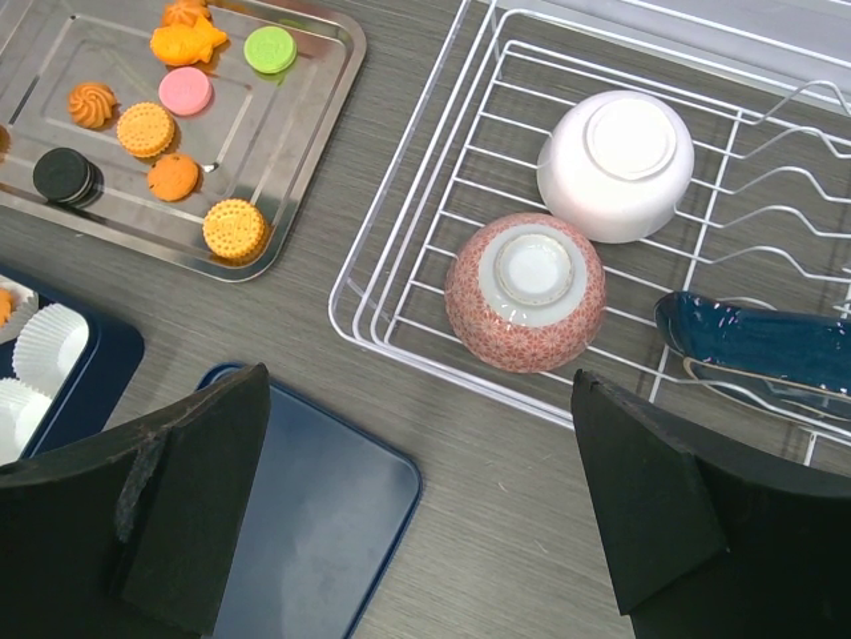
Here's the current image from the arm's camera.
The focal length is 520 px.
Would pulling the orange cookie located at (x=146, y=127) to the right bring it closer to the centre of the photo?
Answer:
Yes
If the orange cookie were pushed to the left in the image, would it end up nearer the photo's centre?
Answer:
No
